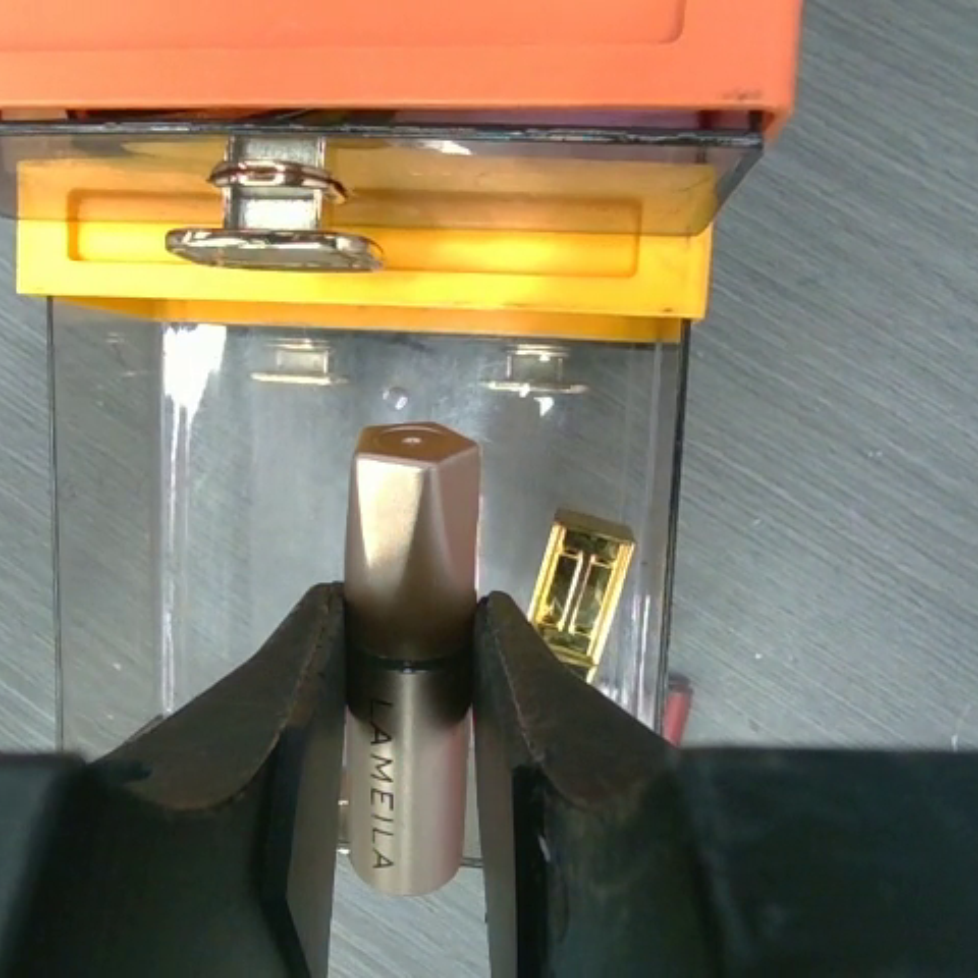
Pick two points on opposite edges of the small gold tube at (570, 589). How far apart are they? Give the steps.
Real span ≈ 2.2 cm
Edges: (539, 579), (616, 604)
Span in the image = sqrt((616 - 539)^2 + (604 - 579)^2) = 81 px
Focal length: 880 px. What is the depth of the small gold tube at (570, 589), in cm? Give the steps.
Distance from the camera = focal length * real span / span in the image = 880 * 2.2 / 81 = 23.9 cm
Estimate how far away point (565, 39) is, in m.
0.118
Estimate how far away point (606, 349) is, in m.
0.333
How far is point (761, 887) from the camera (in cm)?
3.4
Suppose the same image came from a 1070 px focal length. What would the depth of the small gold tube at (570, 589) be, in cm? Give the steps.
Distance from the camera = focal length * real span / span in the image = 1070 * 2.2 / 81 = 29.1 cm
